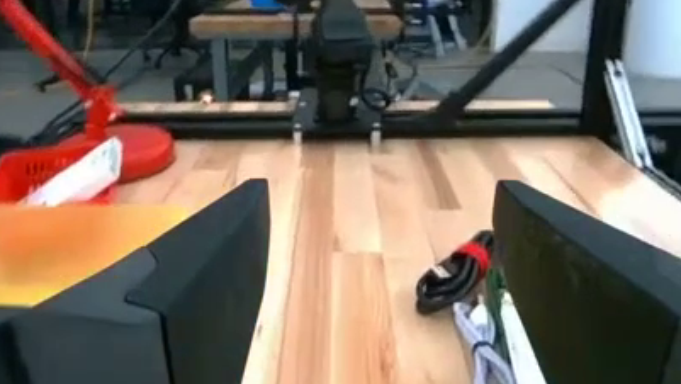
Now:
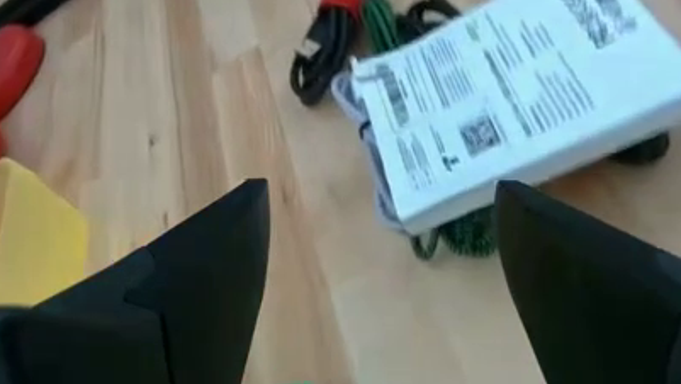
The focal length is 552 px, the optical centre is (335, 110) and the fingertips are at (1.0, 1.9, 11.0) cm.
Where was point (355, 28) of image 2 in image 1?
[480, 279]
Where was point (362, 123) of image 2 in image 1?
[480, 341]
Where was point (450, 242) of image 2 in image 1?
out of view
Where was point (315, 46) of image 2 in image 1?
[445, 273]
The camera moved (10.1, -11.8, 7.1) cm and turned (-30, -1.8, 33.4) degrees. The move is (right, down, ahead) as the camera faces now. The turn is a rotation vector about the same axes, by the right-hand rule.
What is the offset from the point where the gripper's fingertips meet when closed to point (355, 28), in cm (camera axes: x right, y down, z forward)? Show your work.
Match in image 1: (480, 279)
Lens distortion: small
With the camera's turn undone = (480, 279) rotated by (30, 1.8, -33.4) degrees = (487, -118)
Parallax in y = -118 - 28 = -146 px
Pixels from centre = -118 - 110 = -228 px
Depth = (focal length * move down - pixels from centre * move ahead) / parallax = (552 * (-11.8) - (-228) * 7.1) / (-146) = (-6513.6 - (-1618.8)) / (-146) = -4894.8 / (-146) = 33.5 cm
Right of the camera = (x - centre x) * depth / focal length = (355 - 335) * 33.5 / 552 = 1.2 cm
Down from the camera = (y - centre y) * depth / focal length = (28 - 110) * 33.5 / 552 = -5.0 cm
Offset = (right, down, depth) - fingertips = (1.2, -5.0, 33.5) - (1.0, 1.9, 11.0) = (0.2, -6.9, 22.5) cm
Between the fingers? no
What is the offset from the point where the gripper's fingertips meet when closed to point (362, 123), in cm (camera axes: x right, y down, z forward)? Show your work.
Match in image 1: (480, 341)
Lens distortion: small
With the camera's turn undone = (480, 341) rotated by (30, 1.8, -33.4) degrees = (512, -63)
Parallax in y = -63 - 123 = -186 px
Pixels from centre = -63 - 110 = -173 px
Depth = (focal length * move down - pixels from centre * move ahead) / parallax = (552 * (-11.8) - (-173) * 7.1) / (-186) = (-6513.6 - (-1228.3)) / (-186) = -5285.3 / (-186) = 28.4 cm
Right of the camera = (x - centre x) * depth / focal length = (362 - 335) * 28.4 / 552 = 1.4 cm
Down from the camera = (y - centre y) * depth / focal length = (123 - 110) * 28.4 / 552 = 0.7 cm
Offset = (right, down, depth) - fingertips = (1.4, 0.7, 28.4) - (1.0, 1.9, 11.0) = (0.4, -1.2, 17.4) cm
Between the fingers? no
